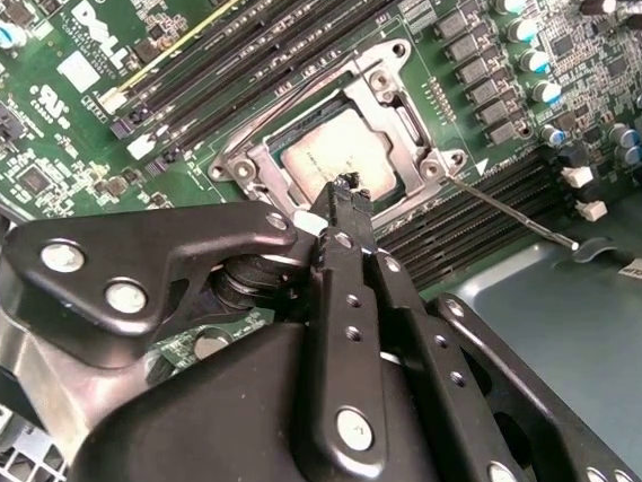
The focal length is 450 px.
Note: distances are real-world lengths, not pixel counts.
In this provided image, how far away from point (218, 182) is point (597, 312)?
0.174 m

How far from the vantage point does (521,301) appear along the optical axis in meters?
0.215

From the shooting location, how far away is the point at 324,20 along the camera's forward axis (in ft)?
0.574

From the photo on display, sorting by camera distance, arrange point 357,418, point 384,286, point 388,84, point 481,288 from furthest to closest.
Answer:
point 481,288 > point 388,84 > point 384,286 > point 357,418

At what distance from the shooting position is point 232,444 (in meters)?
0.060

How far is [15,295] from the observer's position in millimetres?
64

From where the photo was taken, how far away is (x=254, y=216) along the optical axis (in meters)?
0.111

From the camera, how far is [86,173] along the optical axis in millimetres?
202

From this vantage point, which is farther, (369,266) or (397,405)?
(369,266)

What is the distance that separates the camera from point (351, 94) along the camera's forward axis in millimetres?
182

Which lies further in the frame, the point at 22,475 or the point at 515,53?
the point at 22,475

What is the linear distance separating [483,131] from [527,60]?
3.3 centimetres

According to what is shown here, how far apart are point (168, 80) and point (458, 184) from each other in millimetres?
131

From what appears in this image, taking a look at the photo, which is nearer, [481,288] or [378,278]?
[378,278]

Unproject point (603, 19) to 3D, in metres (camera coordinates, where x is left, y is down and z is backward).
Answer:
(-0.114, -0.090, -0.181)

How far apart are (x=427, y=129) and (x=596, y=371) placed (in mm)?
117

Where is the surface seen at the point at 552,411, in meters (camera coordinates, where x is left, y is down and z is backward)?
(-0.050, 0.037, -0.097)

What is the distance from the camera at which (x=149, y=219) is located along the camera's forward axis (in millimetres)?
88

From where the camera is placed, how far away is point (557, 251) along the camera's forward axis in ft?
0.739

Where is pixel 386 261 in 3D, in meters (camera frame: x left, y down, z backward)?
(-0.019, 0.006, -0.130)

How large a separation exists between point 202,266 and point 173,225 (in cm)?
1.1

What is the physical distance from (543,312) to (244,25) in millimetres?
178

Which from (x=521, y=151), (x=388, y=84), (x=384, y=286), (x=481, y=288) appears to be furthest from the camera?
(x=481, y=288)
